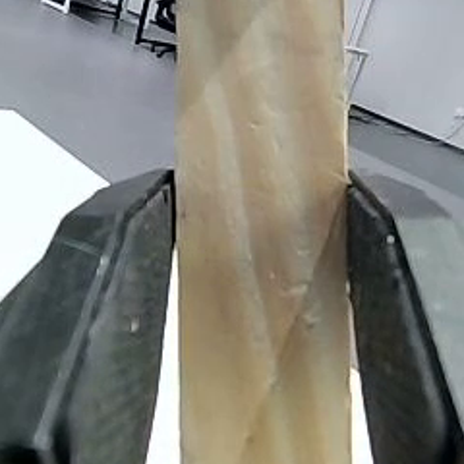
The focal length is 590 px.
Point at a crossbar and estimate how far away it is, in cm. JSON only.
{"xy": [261, 95], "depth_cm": 9.7}
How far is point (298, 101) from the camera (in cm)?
9.7
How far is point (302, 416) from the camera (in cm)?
9.5
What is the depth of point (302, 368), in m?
0.095
